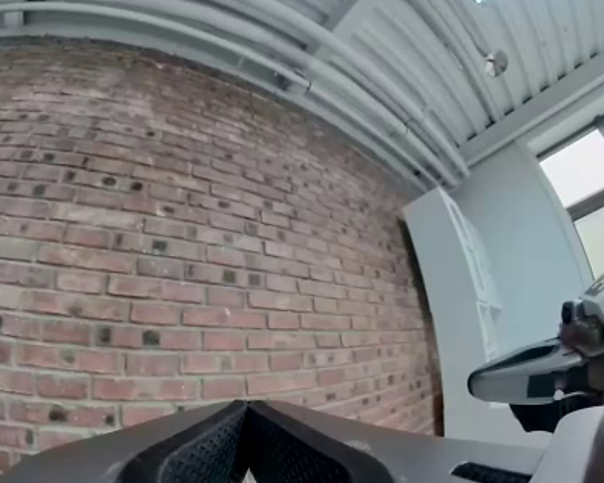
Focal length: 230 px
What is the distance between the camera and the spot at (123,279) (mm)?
Looks like 420mm.
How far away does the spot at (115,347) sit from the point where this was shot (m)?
It's 0.347m away.
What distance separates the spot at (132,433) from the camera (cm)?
Looks like 4.6cm.
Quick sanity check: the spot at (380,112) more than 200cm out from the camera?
No
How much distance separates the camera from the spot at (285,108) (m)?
The depth is 1.299m.
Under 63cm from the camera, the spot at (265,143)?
No
